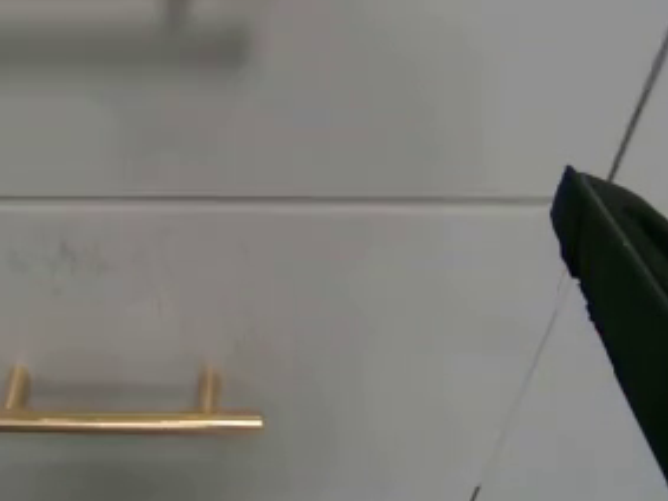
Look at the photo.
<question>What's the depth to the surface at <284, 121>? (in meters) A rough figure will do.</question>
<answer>0.28 meters</answer>
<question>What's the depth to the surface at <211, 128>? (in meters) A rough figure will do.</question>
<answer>0.28 meters</answer>
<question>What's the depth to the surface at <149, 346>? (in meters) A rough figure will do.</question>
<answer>0.36 meters</answer>
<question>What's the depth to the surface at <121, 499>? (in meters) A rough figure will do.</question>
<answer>0.48 meters</answer>
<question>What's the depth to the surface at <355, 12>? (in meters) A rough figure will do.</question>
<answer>0.25 meters</answer>
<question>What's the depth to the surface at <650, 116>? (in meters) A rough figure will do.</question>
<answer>0.30 meters</answer>
